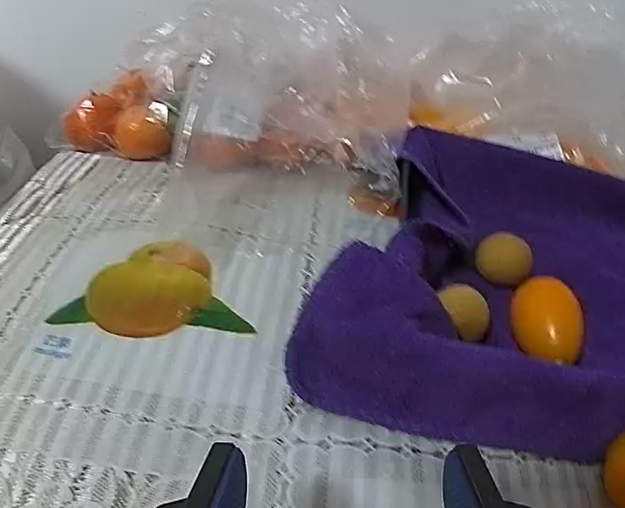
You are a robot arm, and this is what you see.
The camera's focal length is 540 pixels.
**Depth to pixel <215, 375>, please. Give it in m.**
around 0.193 m

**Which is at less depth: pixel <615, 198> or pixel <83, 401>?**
pixel <83, 401>

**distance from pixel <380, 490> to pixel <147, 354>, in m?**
around 0.101 m

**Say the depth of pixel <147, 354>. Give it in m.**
around 0.198 m

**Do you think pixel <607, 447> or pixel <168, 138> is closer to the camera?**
pixel <607, 447>

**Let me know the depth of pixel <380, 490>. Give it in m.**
around 0.159 m

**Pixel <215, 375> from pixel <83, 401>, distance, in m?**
around 0.050 m

